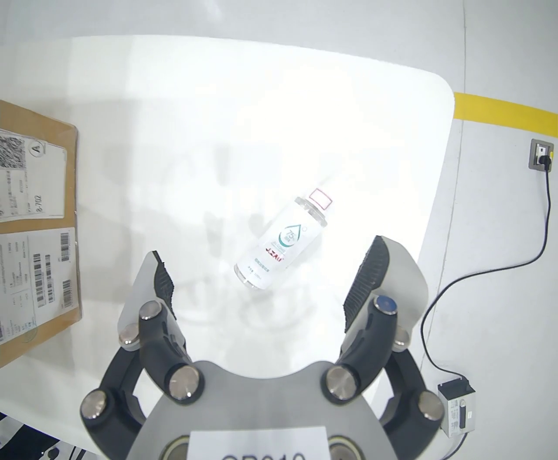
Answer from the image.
Verify: the spot at pixel [126, 112] has smaller depth from the camera than the spot at pixel [491, 208].
Answer:
Yep
The spot at pixel [486, 329] is how far from the camera?
Answer:
In this image, the depth of the spot at pixel [486, 329] is roughly 31.0 in.
Report the depth value at the spot at pixel [284, 204].
Answer:
The depth of the spot at pixel [284, 204] is 8.5 in.
